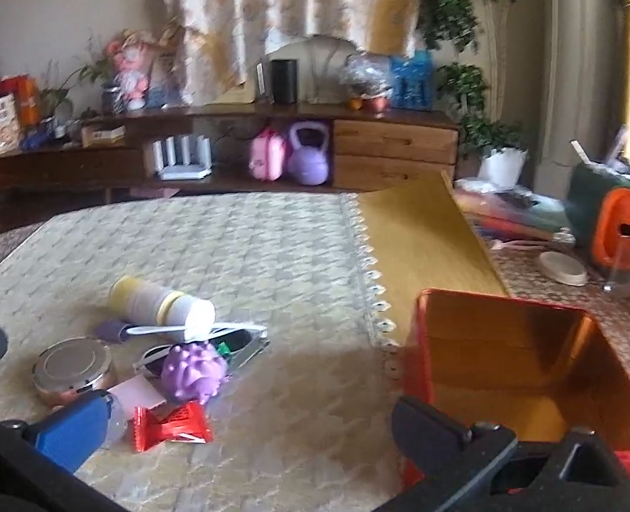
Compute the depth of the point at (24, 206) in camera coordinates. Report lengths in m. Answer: 2.10 metres.
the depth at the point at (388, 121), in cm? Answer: 171 centimetres.
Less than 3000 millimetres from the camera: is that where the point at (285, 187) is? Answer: Yes.
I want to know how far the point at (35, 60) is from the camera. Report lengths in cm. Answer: 200 centimetres.
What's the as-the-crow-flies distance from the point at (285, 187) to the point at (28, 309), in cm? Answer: 148 centimetres.
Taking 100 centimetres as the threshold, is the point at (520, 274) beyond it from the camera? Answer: No.
